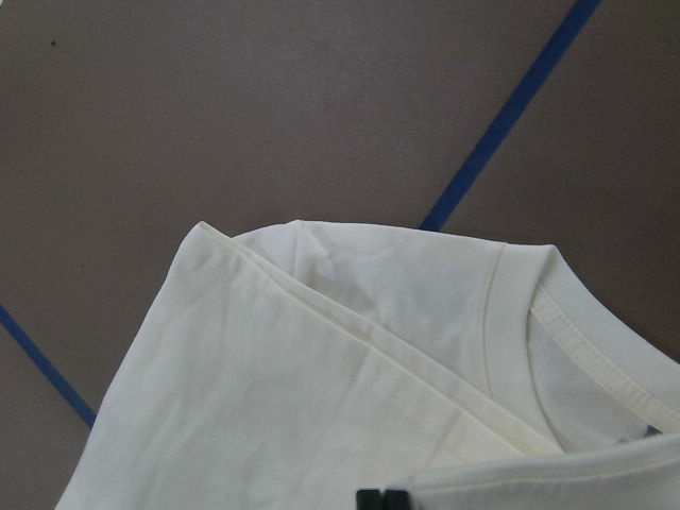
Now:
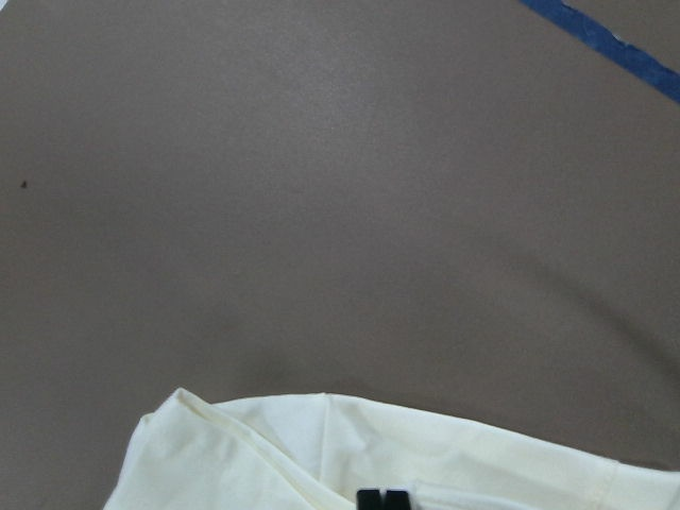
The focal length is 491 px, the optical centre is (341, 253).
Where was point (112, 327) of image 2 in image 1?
[107, 121]
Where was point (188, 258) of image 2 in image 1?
[152, 66]
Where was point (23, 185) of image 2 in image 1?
[53, 43]
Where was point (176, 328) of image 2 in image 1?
[146, 112]
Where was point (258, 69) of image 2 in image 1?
out of view
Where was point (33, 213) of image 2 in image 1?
[59, 59]
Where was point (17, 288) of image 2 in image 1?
[50, 110]
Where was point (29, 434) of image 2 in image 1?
[59, 201]
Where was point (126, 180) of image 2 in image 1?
[114, 24]
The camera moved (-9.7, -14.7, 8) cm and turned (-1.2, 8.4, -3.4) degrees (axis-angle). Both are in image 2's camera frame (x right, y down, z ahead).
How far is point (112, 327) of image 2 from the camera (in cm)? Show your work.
Same point in image 1: (107, 121)
Lens distortion: small
Corrected for the turn = (107, 121) rotated by (1.2, -8.4, 3.4) degrees = (19, 81)
Shift in y = 81 - 327 = -246 px
Pixels from centre = 81 - 253 = -172 px
Depth = (focal length × move down - pixels from centre × move ahead) / shift = (491 × (-14.7) - (-172) × 8) / (-246) = (-7217.7 - (-1376)) / (-246) = -5841.7 / (-246) = 23.7 cm
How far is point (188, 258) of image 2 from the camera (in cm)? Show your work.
Same point in image 1: (152, 66)
Lens distortion: small
Corrected for the turn = (152, 66) rotated by (1.2, -8.4, 3.4) degrees = (75, 26)
Shift in y = 26 - 258 = -232 px
Pixels from centre = 26 - 253 = -227 px
Depth = (focal length × move down - pixels from centre × move ahead) / shift = (491 × (-14.7) - (-227) × 8) / (-232) = (-7217.7 - (-1816)) / (-232) = -5401.7 / (-232) = 23.3 cm
